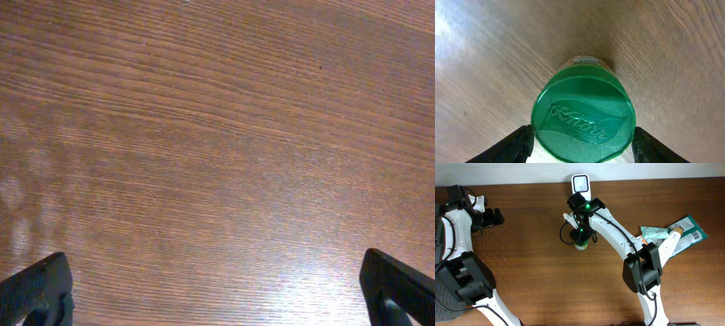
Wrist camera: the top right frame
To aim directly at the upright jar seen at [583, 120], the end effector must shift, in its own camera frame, up.
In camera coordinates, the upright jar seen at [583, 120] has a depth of 9 cm.
